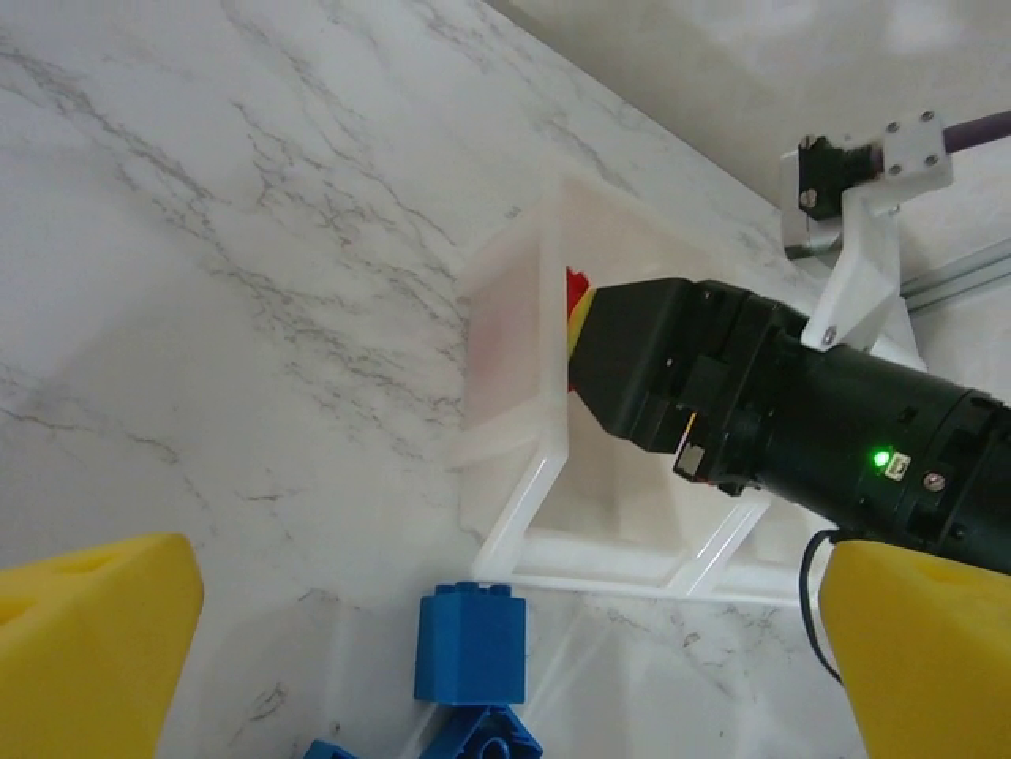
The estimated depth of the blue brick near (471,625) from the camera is 231 mm.
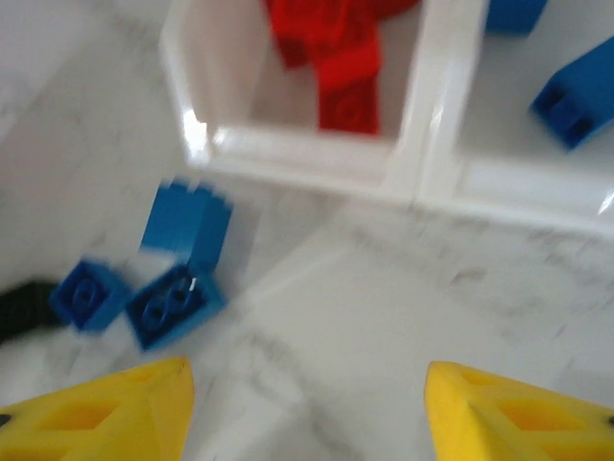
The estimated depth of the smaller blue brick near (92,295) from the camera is 212 mm.
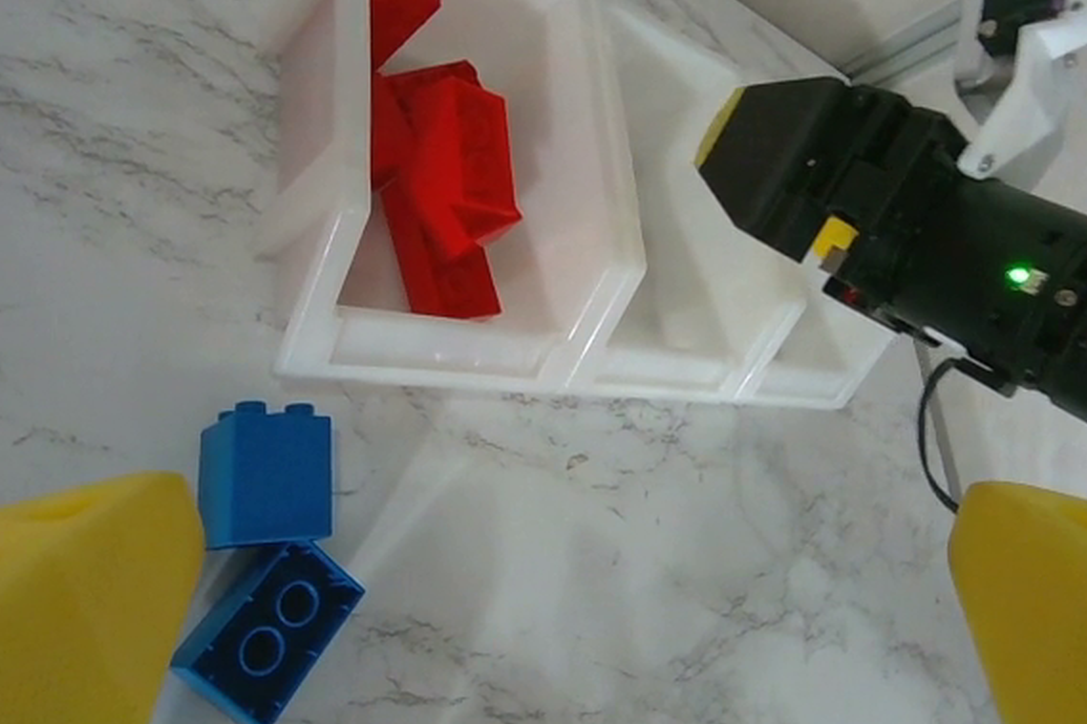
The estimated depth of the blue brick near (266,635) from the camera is 222 mm.
